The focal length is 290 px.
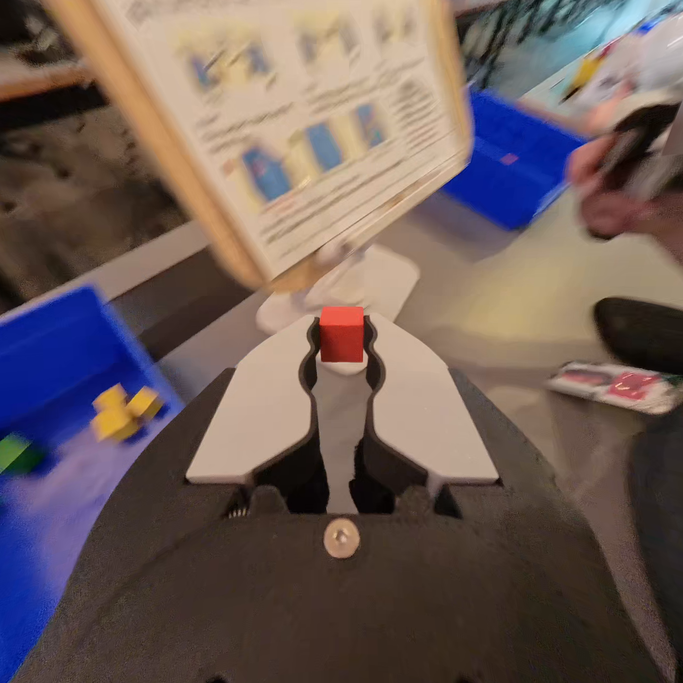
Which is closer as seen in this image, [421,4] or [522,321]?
[421,4]

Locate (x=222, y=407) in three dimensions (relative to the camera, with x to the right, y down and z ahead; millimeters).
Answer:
(-33, 18, 79)

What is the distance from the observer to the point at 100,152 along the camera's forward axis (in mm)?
2093

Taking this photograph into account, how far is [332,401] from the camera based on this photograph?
13.50 inches

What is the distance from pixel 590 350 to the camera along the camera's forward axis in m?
0.421

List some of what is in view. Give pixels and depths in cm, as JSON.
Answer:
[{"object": "red-and-white pack", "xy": [613, 387], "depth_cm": 34.1}, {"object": "green cube", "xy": [16, 453], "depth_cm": 26.0}, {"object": "wooden backing", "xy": [158, 133], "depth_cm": 15.9}, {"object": "red cube", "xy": [341, 334], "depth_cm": 12.8}, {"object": "blue box", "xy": [54, 362], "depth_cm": 29.1}]

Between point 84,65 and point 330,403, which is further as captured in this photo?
point 84,65

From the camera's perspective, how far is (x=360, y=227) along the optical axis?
0.228m

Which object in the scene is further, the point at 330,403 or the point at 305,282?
the point at 330,403

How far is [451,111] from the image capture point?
312 millimetres

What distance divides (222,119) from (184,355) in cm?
26.3

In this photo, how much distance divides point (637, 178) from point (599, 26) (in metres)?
7.848

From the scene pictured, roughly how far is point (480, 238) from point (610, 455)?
0.376 m

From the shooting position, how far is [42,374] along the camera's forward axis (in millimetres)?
289

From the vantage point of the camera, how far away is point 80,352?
0.992 ft

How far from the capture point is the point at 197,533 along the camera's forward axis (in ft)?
0.163

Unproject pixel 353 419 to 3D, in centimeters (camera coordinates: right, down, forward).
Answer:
(1.4, 9.1, 33.5)

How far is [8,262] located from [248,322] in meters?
2.055
